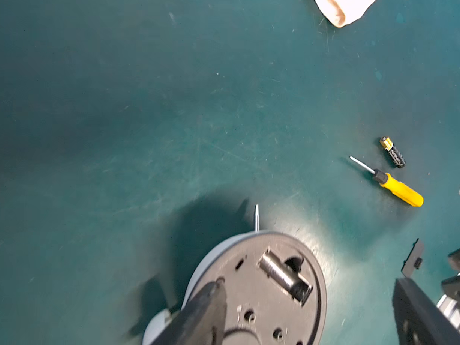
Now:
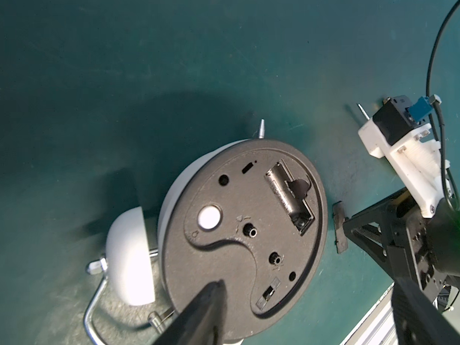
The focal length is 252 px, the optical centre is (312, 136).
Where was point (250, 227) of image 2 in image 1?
[250, 313]
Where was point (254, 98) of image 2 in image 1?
[248, 186]
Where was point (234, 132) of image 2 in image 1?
[236, 221]
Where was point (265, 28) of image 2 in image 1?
[249, 123]
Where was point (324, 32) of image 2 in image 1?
[305, 103]
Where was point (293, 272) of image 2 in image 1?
[299, 341]
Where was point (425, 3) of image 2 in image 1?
[409, 31]
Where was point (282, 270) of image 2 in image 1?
[288, 342]
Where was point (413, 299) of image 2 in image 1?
on the gripper
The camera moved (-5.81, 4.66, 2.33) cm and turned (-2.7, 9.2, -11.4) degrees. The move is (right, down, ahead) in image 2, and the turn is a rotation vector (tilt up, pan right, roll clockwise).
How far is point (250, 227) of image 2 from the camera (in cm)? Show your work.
Match in image 1: (250, 313)
Lens distortion: small, but non-square pixels can throw off triangulation
Depth: about 15.1 cm
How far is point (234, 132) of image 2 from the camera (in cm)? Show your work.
Match in image 1: (236, 221)
Lens distortion: small, but non-square pixels can throw off triangulation
Depth: about 20.0 cm
